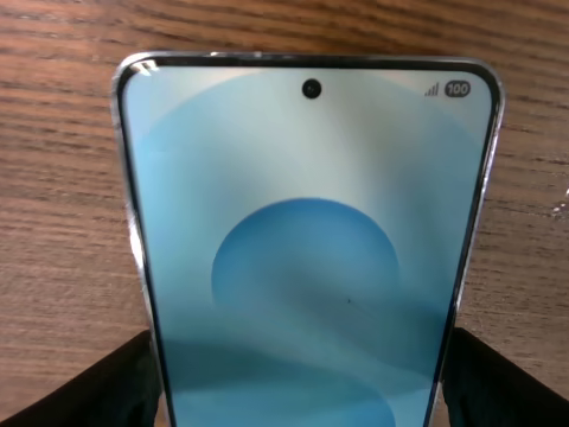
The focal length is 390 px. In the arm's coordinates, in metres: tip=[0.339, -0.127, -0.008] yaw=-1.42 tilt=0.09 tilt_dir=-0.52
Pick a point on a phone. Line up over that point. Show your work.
Phone: at (307, 159)
Spot straight below the gripper: (298, 350)
Error right in the image ~ 0.002 m
Error up in the image ~ 0.050 m
Image right, in the arm's axes = (cos(yaw), sin(yaw)) = (cos(-1.42), sin(-1.42)) = (0.150, -0.989)
Image up, in the arm's axes = (-sin(yaw), cos(yaw)) = (0.989, 0.150)
Move = error right * image right + error up * image up = 0.002 * (0.150, -0.989) + 0.050 * (0.989, 0.150) = (0.050, 0.006) m
Target = tip + move = (0.339, -0.127) + (0.050, 0.006) = (0.389, -0.121) m
Distance to move = sqrt(0.050**2 + 0.006**2) = 0.050 m
Already lined up (within 0.02 m)? 0.050 >= 0.02, so no
